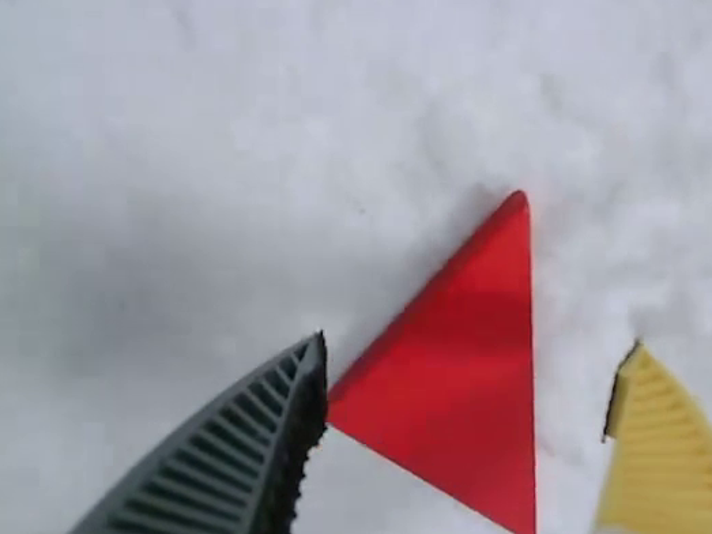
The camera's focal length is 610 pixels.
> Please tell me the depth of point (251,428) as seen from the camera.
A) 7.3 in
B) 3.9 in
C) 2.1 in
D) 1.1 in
B
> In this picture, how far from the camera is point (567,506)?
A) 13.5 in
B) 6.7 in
B
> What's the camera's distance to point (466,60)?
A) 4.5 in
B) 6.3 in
A
